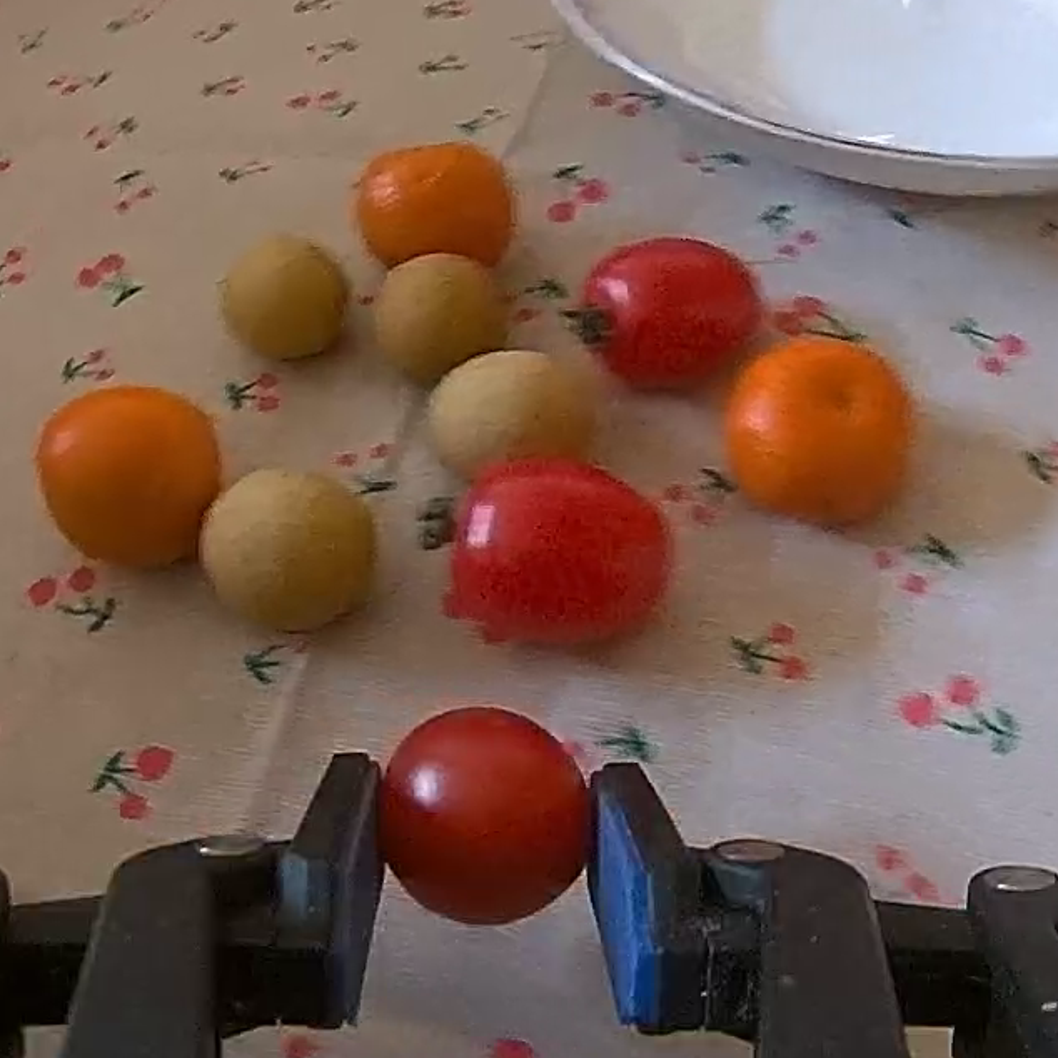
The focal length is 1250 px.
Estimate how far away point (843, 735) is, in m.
0.195
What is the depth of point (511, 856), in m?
0.132
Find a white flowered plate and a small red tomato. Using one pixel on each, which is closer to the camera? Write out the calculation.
White flowered plate: pixel (916, 7), depth ≈ 31.2 cm
Small red tomato: pixel (481, 813), depth ≈ 13.3 cm
Comparison: 13.3 < 31.2
Closer to the camera: small red tomato
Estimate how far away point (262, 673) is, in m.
0.215
